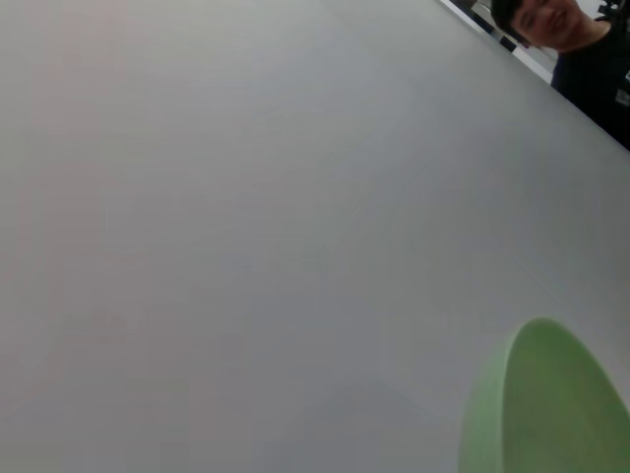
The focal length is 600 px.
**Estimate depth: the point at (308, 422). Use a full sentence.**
The distance between the lens and the point at (308, 422) is 547mm.

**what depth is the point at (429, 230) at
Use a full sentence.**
The point at (429, 230) appears at a camera distance of 811mm.

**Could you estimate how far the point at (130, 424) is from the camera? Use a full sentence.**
Judging by eye, the point at (130, 424) is 449mm from the camera.

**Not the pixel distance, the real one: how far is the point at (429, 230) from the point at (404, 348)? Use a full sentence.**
The point at (429, 230) and the point at (404, 348) are 207mm apart.

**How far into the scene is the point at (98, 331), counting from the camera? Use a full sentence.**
The estimated depth of the point at (98, 331) from the camera is 482mm.

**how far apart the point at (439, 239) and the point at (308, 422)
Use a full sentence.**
Going straight from the point at (439, 239) to the point at (308, 422) covers 357mm.

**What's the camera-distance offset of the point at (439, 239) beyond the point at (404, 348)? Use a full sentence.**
Behind the point at (404, 348), at a greater camera distance, sits the point at (439, 239), by 146mm.

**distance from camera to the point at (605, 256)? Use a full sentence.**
Judging by eye, the point at (605, 256) is 1001mm from the camera.

